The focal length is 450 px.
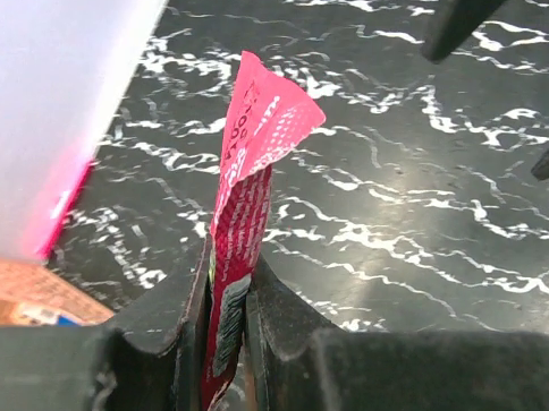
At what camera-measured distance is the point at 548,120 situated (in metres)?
0.48

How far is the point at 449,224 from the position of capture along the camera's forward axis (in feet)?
1.58

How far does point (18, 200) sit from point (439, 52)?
0.55 m

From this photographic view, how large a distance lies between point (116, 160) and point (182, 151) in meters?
0.11

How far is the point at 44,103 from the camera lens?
22.04 inches

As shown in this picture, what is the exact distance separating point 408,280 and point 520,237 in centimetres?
11.4

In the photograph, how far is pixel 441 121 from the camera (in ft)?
1.67

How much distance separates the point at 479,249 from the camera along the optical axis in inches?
18.40

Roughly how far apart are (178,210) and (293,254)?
16.3cm

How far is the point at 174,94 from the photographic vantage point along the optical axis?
0.62 metres

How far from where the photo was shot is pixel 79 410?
0.094 feet

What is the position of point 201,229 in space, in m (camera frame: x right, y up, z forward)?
(-0.093, -0.030, 0.556)

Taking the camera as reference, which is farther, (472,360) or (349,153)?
(349,153)

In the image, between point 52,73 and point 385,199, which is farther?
point 52,73

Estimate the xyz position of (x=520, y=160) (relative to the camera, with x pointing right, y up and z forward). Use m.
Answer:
(0.251, 0.047, 0.478)

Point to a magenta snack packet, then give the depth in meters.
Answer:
[258, 135], 0.094 meters

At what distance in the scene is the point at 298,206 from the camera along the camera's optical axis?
0.53 metres

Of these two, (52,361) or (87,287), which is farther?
(87,287)
